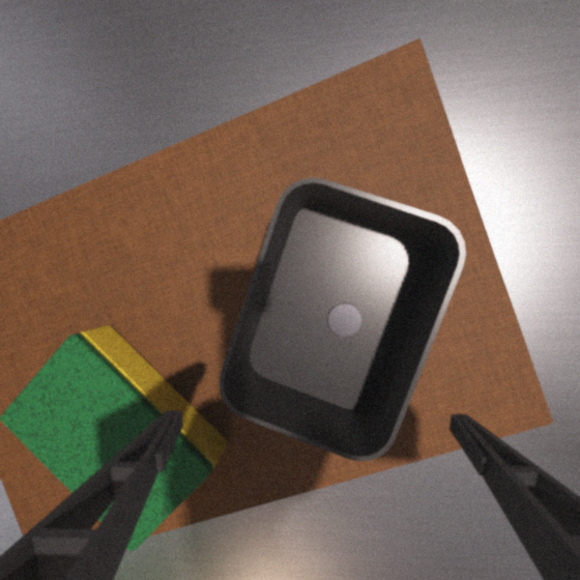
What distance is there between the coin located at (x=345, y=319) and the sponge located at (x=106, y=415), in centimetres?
14.2 cm
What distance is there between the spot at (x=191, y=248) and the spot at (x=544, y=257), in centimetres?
20.1 cm
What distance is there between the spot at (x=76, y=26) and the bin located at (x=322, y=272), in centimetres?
21.1 cm
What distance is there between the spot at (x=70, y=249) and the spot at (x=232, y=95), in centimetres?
13.8 cm
